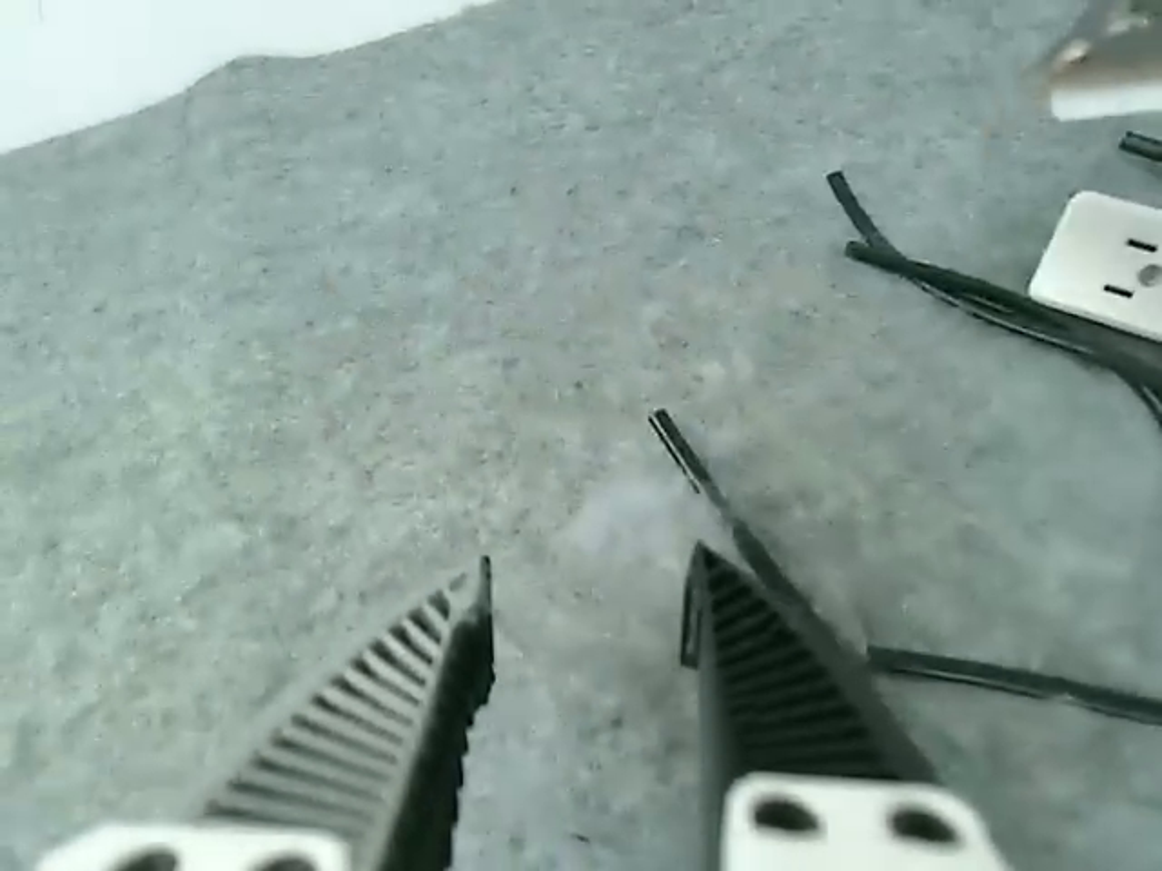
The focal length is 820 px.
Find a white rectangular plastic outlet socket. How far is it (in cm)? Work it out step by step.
Location: (1099, 273)
Edge pixels: (1093, 319), (1129, 201)
Span in the image = √((1129 − 1093)² + (319 − 201)²) = 123 px
Real span ≈ 3.2 cm
Depth = focal length × real span ÷ span in the image = 820 × 3.2 ÷ 123 = 21.3 cm
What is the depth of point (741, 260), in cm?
25.4
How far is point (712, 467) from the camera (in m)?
0.22
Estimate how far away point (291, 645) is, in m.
0.22
